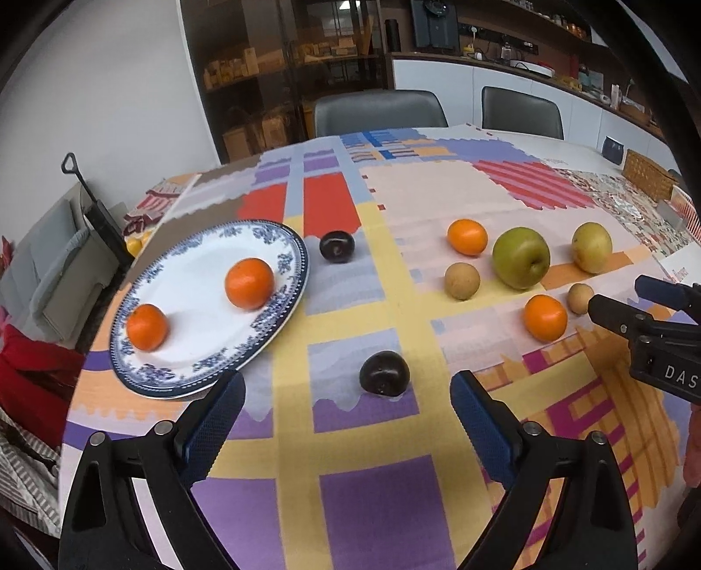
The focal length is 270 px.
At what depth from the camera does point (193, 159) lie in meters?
1.275

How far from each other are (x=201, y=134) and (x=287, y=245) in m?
1.522

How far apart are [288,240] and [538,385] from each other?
240 millimetres

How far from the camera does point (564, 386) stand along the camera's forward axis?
130 mm

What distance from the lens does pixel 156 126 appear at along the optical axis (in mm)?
1044

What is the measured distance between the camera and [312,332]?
0.189 meters

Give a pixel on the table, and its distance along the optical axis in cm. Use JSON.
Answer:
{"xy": [373, 504], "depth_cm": 10.9}

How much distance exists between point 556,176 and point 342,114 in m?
0.523

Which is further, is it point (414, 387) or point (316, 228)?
point (316, 228)

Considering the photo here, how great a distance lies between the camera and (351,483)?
0.390ft

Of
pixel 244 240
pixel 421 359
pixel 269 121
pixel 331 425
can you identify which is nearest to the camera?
pixel 331 425

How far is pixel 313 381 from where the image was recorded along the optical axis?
6.44 inches

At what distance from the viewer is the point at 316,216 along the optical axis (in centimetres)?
29.9

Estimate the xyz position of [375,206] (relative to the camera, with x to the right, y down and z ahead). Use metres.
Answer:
(0.032, -0.107, 0.299)

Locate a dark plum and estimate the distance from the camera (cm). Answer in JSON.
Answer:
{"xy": [384, 374], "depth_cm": 13.9}

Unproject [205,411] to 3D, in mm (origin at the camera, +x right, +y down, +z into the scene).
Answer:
(-48, 38, 77)

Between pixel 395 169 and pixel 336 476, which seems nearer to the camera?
pixel 336 476

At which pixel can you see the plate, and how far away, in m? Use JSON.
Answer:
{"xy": [192, 382], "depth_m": 0.152}

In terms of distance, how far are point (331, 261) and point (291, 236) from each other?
51 mm

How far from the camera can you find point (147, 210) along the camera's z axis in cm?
104.6
